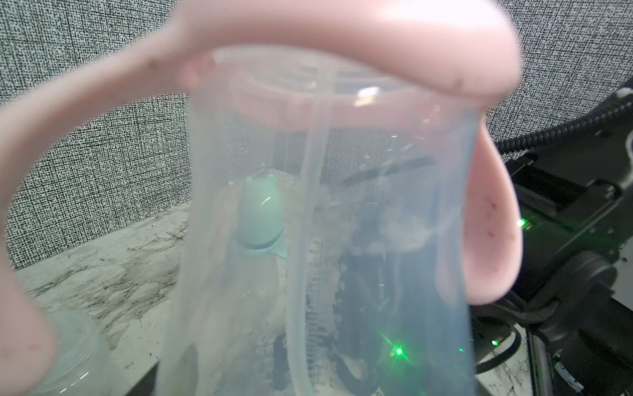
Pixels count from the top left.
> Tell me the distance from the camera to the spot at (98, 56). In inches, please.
17.7 inches
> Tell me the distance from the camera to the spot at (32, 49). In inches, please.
15.0 inches
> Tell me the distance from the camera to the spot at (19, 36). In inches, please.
14.4 inches
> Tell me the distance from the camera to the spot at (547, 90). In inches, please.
22.2 inches
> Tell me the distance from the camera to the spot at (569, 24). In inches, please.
20.5 inches
